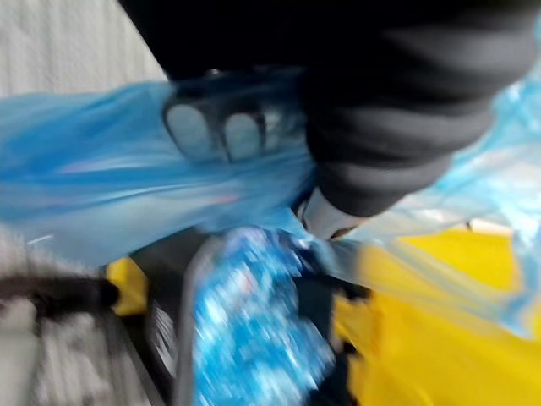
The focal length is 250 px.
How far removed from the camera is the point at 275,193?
109 mm

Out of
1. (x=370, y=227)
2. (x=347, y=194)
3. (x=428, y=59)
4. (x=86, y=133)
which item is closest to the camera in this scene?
(x=428, y=59)

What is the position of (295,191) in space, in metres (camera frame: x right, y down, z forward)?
(0.007, -0.008, 0.105)

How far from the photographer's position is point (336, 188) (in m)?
0.07

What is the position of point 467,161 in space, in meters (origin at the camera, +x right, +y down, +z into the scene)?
(0.079, -0.020, 0.108)

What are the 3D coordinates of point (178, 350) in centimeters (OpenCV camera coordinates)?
(-9.2, 12.9, 23.6)

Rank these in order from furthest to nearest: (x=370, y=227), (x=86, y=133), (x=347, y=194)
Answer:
(x=370, y=227) → (x=86, y=133) → (x=347, y=194)

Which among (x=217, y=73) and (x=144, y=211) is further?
(x=144, y=211)

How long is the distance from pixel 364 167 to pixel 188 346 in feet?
0.79

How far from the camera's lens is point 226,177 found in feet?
0.35

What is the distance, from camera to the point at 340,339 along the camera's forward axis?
0.42m

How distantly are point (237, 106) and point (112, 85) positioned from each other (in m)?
0.59

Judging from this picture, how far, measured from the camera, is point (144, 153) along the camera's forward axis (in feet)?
0.34

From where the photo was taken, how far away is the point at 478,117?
52mm

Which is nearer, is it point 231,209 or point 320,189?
point 320,189

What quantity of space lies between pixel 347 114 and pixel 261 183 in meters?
0.05

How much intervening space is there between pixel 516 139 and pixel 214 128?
16.0 cm

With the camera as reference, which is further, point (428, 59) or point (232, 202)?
point (232, 202)

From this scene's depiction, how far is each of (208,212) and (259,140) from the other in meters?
0.04

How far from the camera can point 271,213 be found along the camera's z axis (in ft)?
0.39

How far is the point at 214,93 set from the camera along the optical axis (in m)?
0.09

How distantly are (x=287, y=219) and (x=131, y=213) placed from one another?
2.82 inches

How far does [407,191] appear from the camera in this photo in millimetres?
71
